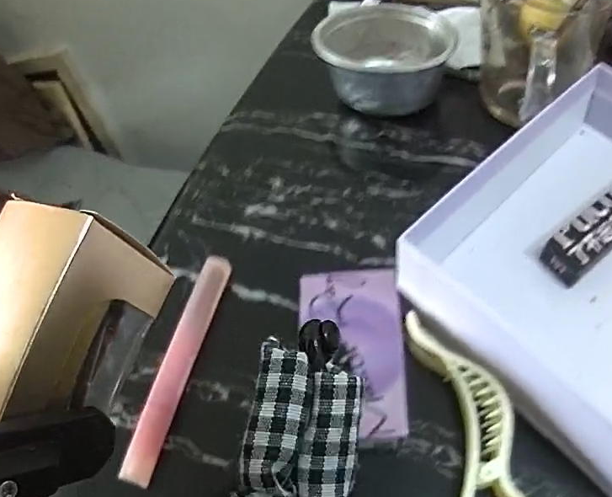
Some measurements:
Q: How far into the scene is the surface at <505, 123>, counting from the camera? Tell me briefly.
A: 14.0 in.
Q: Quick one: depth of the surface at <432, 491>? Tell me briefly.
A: Its depth is about 8.5 in.
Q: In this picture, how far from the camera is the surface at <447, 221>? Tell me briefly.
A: Somewhere near 10.1 in.
